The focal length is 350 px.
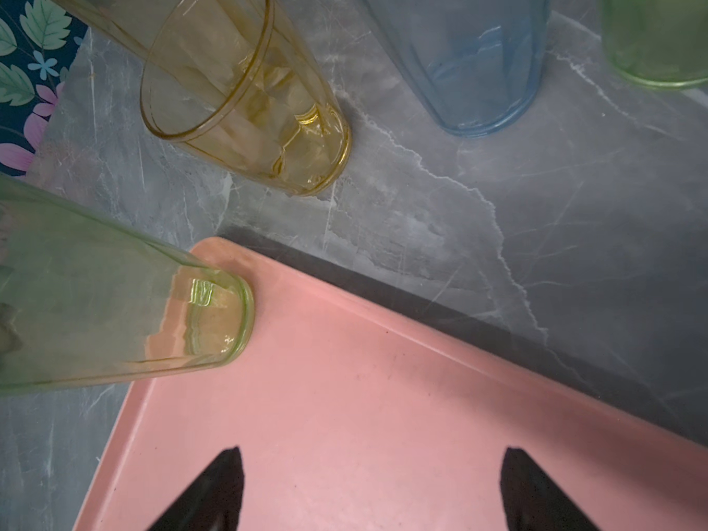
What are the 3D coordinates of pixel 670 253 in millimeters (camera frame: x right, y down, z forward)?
(129, -5, 138)

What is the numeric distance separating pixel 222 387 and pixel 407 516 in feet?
0.442

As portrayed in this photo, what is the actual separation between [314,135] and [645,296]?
169 mm

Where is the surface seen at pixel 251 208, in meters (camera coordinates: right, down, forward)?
(-0.073, -0.039, 0.260)

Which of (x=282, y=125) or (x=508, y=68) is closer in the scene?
(x=508, y=68)

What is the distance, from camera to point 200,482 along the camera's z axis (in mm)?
79

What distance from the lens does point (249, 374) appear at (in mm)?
224

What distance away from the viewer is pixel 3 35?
0.481m

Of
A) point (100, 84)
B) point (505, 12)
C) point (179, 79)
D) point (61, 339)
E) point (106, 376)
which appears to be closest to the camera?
point (505, 12)

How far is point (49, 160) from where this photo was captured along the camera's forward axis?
1.464 feet

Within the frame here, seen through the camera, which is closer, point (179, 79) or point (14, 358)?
point (14, 358)

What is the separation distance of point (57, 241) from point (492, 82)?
0.185 meters

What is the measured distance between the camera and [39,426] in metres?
0.328

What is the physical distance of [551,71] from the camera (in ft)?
0.580

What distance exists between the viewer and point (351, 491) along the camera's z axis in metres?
0.176

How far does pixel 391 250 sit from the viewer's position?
0.651ft

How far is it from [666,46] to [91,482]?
423mm

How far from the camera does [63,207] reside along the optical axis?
14.9 centimetres

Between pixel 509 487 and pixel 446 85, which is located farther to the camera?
pixel 446 85

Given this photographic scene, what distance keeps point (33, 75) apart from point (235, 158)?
55.2 cm

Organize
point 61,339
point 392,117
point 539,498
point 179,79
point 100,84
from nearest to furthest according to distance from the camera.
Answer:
point 539,498 → point 61,339 → point 179,79 → point 392,117 → point 100,84

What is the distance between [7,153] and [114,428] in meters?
0.478

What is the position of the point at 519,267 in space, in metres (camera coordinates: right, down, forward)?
(0.079, 0.001, 0.164)
